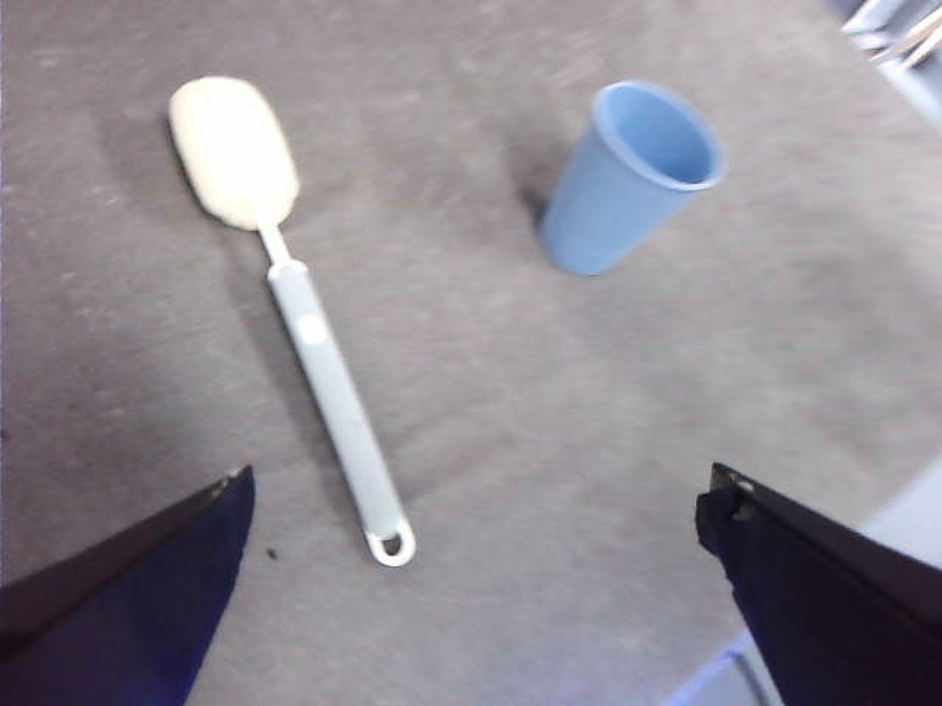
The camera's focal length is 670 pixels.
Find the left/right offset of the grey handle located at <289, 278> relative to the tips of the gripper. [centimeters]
left by 10.1 centimeters

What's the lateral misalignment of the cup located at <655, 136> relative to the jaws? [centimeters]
right by 10.9 centimeters

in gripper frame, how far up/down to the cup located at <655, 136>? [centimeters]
up by 5.3 centimeters

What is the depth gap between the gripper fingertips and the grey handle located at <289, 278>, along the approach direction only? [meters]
0.228 meters

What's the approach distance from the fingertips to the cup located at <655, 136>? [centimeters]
32.8 centimeters

